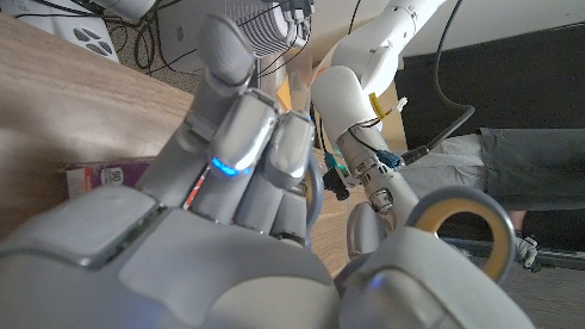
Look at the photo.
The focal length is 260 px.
Point x=553, y=187 is at a depth of 120 cm.
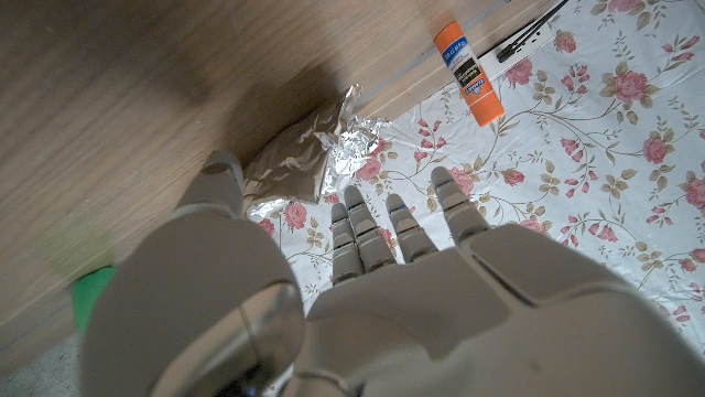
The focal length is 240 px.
Point x=305, y=207 is at a depth of 60 cm.
